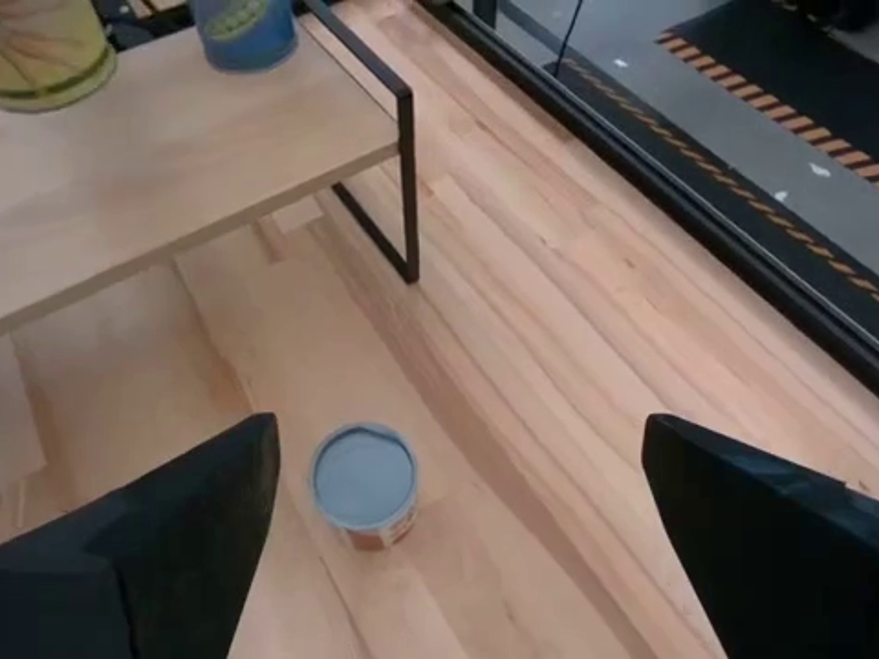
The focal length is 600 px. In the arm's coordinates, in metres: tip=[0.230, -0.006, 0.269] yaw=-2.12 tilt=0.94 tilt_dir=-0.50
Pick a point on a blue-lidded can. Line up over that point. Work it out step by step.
Blue-lidded can: at (255, 52)
Where the gripper would land: (463, 633)
Gap right in the image ≈ -0.127 m
Gap up in the image ≈ 0.335 m
Image right, in the arm's axes = (cos(yaw), sin(yaw)) = (cos(-2.12), sin(-2.12)) = (-0.522, -0.853)
Image up, in the arm's axes = (-sin(yaw), cos(yaw)) = (0.853, -0.522)
Move = gap right · image right + gap up · image up = -0.127 · (-0.522, -0.853) + 0.335 · (0.853, -0.522) = (0.352, -0.067) m
New position = tip + move = (0.230, -0.006) + (0.352, -0.067) = (0.582, -0.073) m
Distance to move = √(0.352² + (-0.067)²) = 0.358 m
Lined up before the move (within 0.02 m)? 0.358 ≥ 0.02, so no
